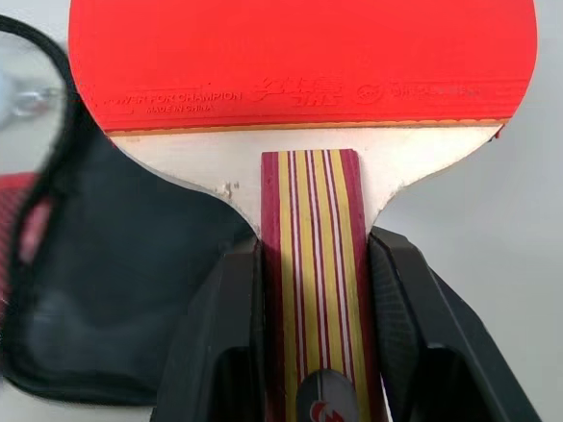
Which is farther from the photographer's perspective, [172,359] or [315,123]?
[315,123]

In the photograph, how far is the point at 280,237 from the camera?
86 millimetres

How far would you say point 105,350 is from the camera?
179 millimetres

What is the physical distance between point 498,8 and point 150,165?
11.3 cm

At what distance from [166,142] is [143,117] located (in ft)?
0.03

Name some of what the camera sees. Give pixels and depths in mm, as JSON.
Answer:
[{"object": "striped handle", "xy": [309, 293], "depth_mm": 78}]

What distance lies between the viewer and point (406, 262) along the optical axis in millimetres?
73

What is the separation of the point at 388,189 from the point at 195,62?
0.217 ft

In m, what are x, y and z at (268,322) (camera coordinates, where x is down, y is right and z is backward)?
(0.023, -0.003, -0.079)

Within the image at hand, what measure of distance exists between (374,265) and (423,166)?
38 mm

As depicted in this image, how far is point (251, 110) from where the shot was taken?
0.352 feet

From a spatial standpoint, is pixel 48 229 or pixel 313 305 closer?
pixel 313 305

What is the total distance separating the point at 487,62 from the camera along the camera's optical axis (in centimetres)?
11.1

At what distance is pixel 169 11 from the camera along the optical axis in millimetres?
113

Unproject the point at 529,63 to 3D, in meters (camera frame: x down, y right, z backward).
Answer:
(-0.044, 0.073, -0.112)

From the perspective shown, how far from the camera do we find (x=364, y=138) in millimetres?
105

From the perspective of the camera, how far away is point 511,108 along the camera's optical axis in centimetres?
11.0
